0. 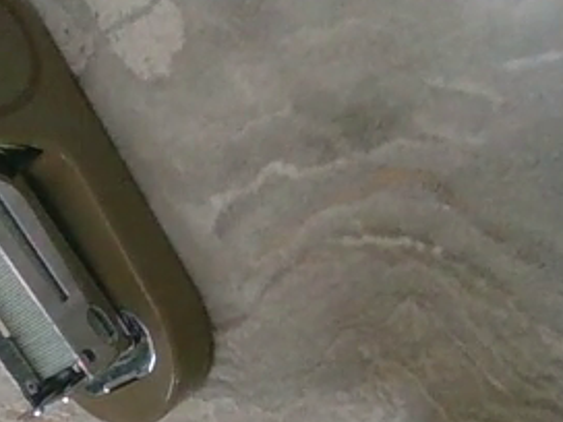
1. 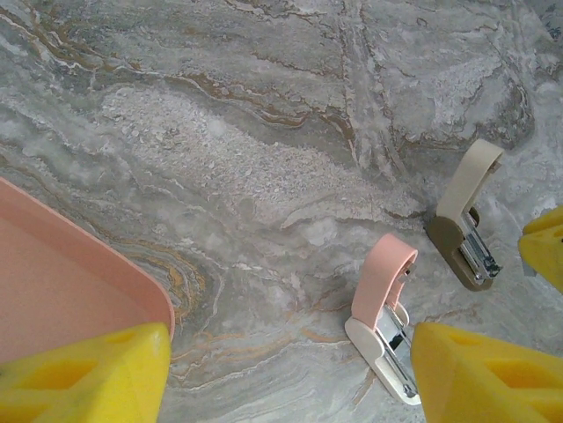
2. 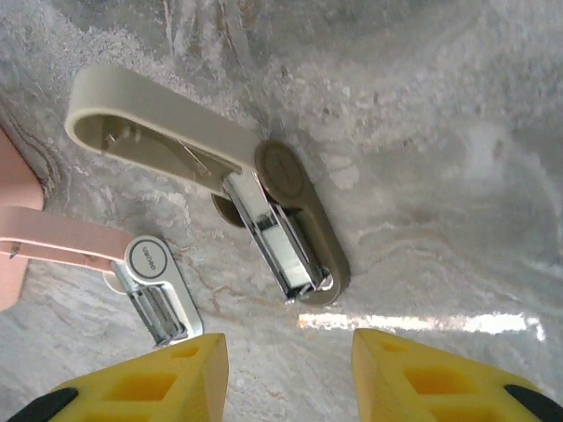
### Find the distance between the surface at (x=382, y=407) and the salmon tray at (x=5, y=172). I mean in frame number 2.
29.0 cm

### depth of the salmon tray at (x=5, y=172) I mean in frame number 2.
25.5 cm

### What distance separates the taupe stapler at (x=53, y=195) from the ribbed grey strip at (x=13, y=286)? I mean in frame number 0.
1.3 cm

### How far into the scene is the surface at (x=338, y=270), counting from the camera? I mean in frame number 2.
13.5 cm

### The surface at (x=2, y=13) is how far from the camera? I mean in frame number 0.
10.2 cm

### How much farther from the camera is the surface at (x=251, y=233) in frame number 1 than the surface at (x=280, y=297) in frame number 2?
3.8 cm

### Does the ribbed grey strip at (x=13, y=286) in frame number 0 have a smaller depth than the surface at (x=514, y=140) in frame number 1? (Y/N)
Y

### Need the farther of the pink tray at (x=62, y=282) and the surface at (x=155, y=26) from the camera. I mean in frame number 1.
the surface at (x=155, y=26)

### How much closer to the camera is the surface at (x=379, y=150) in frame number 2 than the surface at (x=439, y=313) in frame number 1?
11.1 cm

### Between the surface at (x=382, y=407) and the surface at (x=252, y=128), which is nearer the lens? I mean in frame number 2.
the surface at (x=382, y=407)

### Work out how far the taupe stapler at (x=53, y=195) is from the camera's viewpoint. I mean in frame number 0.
10.2 cm

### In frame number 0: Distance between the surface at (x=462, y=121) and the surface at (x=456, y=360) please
2.7 cm

